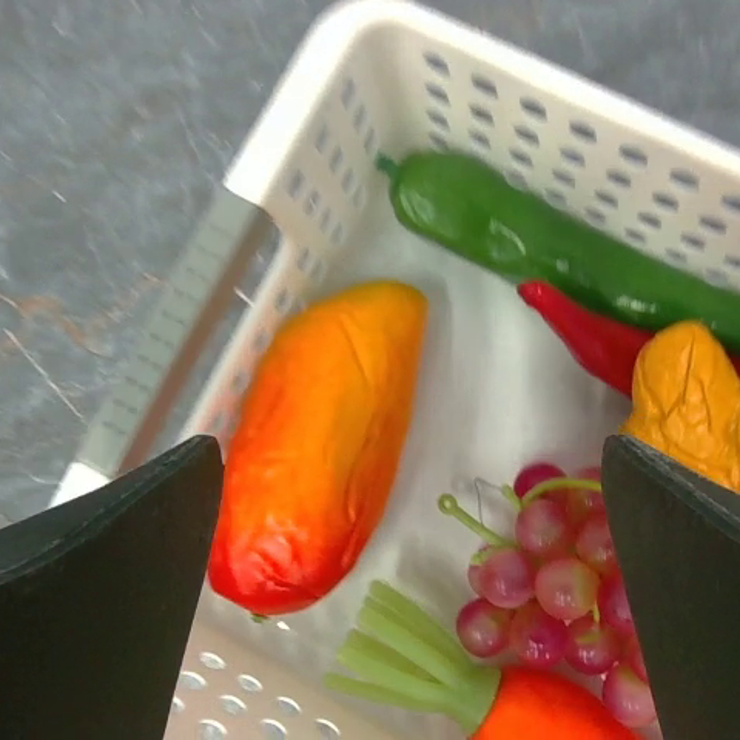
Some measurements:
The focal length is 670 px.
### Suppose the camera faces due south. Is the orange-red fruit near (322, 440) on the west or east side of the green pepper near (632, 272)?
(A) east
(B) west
(A) east

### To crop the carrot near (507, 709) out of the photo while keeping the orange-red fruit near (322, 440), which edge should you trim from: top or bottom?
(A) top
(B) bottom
(B) bottom

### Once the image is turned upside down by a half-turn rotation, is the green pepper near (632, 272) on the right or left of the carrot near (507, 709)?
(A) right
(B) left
(B) left

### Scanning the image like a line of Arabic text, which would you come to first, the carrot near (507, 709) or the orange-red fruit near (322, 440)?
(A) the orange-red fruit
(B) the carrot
(B) the carrot

